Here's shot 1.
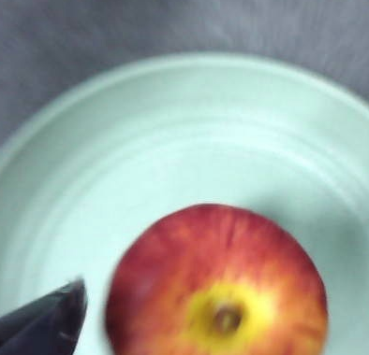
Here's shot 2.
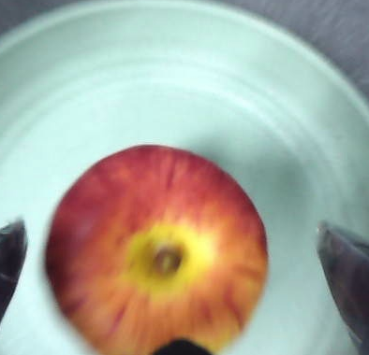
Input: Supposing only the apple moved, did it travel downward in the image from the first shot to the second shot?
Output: No.
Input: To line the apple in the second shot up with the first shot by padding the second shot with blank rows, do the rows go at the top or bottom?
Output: Top.
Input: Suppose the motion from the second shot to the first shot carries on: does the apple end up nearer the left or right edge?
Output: Right.
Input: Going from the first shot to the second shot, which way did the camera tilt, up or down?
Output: Down.
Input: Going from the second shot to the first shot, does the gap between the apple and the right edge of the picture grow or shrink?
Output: Shrink.
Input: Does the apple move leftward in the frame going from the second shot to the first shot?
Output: No.
